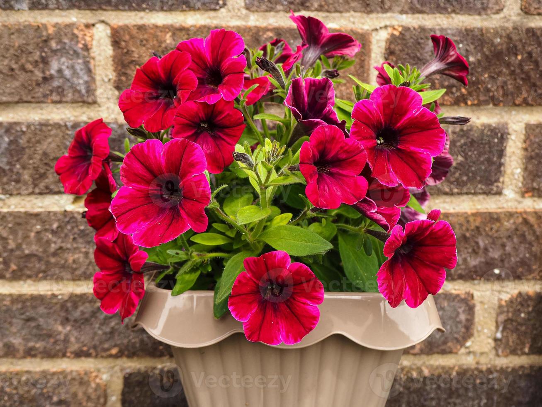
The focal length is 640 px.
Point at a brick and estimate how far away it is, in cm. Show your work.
Location: (171, 35)
Endpoints: (113, 44), (369, 52)
Apparent size = sqrt((369 - 113)^2 + (52 - 44)^2) = 256 px
Real size: about 23.3 cm
Distance = focal length * real size / apparent size = 640 * 23.3 / 256 = 58.2 cm
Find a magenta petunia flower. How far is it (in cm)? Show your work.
Location: (161, 191)
Endpoints: (137, 244), (185, 139)
Apparent size = sqrt((185 - 137)^2 + (244 - 139)^2) = 115 px
Real size: about 6.9 cm
Distance = focal length * real size / apparent size = 640 * 6.9 / 115 = 38.4 cm
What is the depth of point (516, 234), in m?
0.606
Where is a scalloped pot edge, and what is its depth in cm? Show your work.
Location: (333, 320)
Endpoints: (136, 316), (441, 325)
Apparent size = sqrt((441 - 136)^2 + (325 - 316)^2) = 305 px
Real size: about 19.8 cm
Distance = focal length * real size / apparent size = 640 * 19.8 / 305 = 41.5 cm
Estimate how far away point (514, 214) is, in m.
0.606
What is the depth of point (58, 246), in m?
0.594
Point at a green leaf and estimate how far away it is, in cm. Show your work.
Location: (295, 240)
Endpoints: (259, 235), (332, 247)
Apparent size = sqrt((332 - 259)^2 + (247 - 235)^2) = 74 px
Real size: about 4.6 cm
Distance = focal length * real size / apparent size = 640 * 4.6 / 74 = 39.8 cm
